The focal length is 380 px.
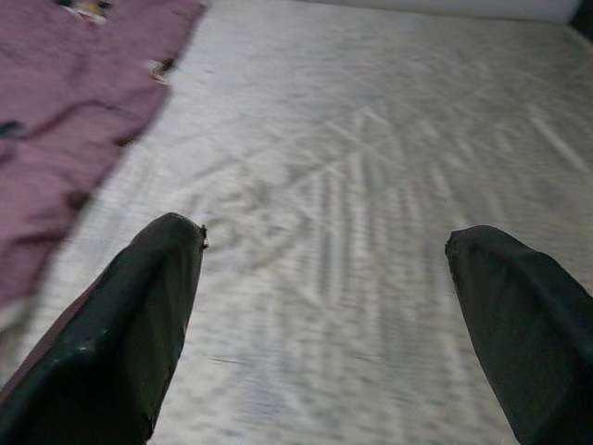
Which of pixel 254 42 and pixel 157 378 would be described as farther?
pixel 254 42

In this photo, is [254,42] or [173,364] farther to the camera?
[254,42]

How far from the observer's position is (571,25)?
112.7 cm

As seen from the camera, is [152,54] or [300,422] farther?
[152,54]

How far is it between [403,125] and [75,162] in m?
0.554

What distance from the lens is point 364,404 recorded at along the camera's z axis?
1.200ft

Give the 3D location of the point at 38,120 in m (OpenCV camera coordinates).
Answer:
(-0.416, -0.158, 0.601)

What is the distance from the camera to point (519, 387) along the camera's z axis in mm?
73

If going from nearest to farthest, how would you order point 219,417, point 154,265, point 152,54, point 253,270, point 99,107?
point 154,265 < point 219,417 < point 253,270 < point 99,107 < point 152,54

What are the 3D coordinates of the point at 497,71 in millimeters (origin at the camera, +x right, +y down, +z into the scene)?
(477, -352, 901)

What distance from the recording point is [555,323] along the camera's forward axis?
0.063 metres

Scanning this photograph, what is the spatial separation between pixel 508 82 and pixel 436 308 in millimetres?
673

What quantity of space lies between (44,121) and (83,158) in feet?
0.393

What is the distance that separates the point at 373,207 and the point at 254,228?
0.584 ft

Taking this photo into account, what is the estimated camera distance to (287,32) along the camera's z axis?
959mm

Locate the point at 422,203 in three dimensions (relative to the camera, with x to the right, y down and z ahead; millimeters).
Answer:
(188, -23, 567)

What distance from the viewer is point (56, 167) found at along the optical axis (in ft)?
1.716

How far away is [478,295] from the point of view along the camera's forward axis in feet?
0.292

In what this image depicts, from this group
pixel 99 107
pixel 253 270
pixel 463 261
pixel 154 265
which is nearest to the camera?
pixel 154 265

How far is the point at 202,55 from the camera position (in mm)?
845

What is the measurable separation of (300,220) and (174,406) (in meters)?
0.273

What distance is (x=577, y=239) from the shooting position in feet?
1.787

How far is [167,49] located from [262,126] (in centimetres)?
32.8
